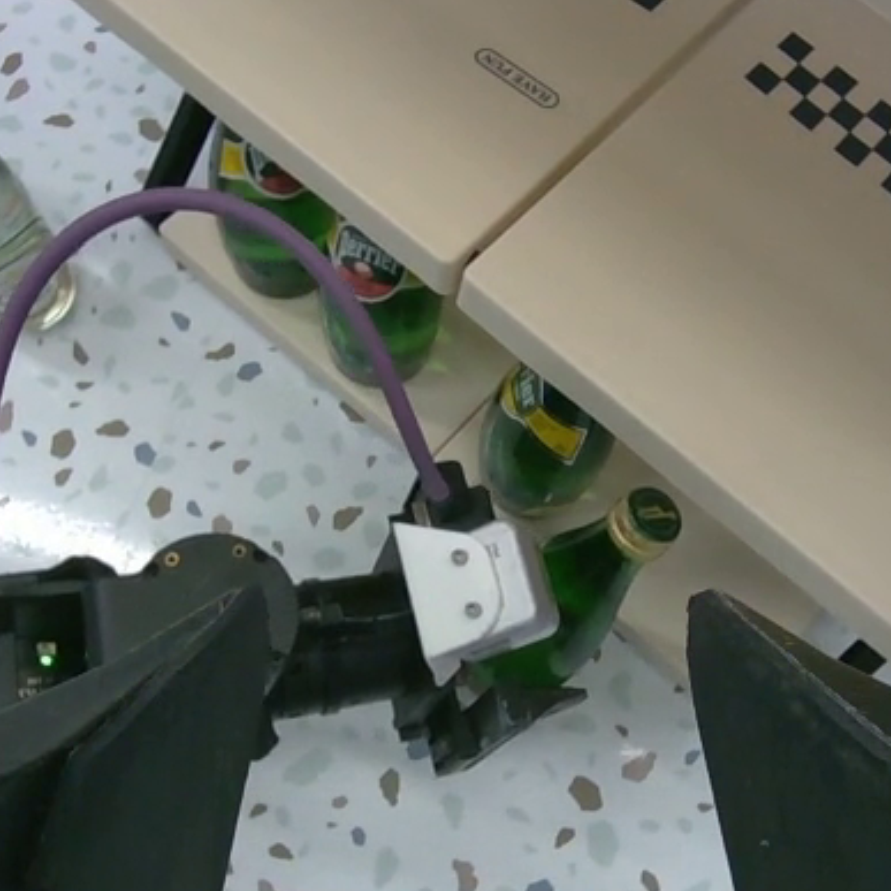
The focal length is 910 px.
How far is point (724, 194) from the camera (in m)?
0.364
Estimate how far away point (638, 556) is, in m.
0.362
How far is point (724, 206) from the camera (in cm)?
36.2
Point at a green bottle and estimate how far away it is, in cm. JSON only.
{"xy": [544, 450], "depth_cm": 43.3}
